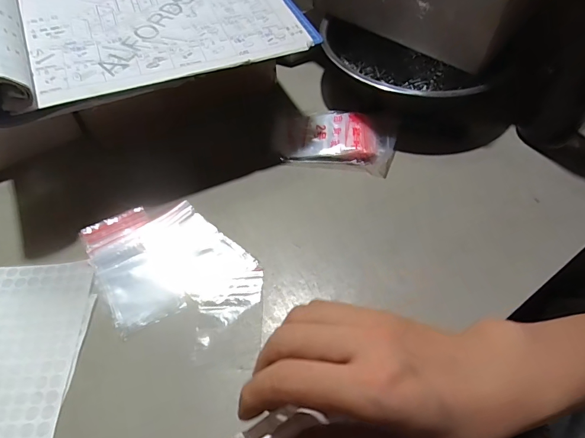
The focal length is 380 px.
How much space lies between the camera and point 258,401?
0.19 meters

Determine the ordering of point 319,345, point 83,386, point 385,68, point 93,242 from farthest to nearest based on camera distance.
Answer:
point 385,68 → point 93,242 → point 83,386 → point 319,345

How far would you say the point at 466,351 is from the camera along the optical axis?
0.20 metres

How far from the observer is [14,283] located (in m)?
0.37

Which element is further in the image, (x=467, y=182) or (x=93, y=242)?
(x=467, y=182)

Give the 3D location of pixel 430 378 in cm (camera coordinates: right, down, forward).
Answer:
(6.6, 7.6, 18.3)

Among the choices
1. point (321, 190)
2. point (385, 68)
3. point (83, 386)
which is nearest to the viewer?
point (83, 386)

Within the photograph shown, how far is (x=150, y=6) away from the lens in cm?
42.3

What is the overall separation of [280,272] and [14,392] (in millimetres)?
240

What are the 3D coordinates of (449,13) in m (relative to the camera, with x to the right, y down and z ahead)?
(0.174, -0.229, 0.424)

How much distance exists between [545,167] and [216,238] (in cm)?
38.2

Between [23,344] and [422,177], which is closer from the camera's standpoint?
[23,344]

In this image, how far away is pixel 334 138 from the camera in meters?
0.46

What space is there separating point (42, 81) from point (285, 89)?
0.31 meters

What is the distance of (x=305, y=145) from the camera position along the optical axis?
1.534ft

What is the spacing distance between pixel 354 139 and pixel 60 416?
390mm

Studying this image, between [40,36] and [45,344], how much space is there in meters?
0.29

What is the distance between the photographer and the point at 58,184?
458 millimetres

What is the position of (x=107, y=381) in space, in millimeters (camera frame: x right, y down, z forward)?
(-152, 134, 314)

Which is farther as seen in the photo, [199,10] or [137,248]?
[199,10]

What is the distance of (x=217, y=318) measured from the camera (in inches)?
13.48

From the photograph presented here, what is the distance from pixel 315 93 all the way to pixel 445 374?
17.69 inches

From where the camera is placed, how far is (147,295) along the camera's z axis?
0.36 m
